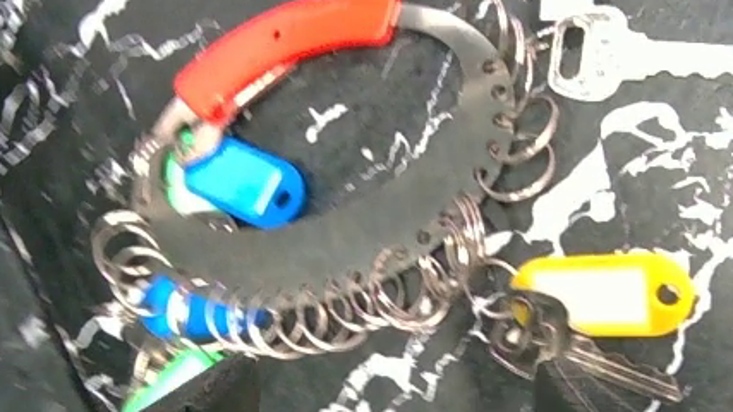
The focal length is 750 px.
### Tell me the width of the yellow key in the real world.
Best guess: 21 millimetres.

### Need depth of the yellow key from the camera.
Approximately 197 millimetres.

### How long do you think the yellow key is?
Best guess, 38 millimetres.

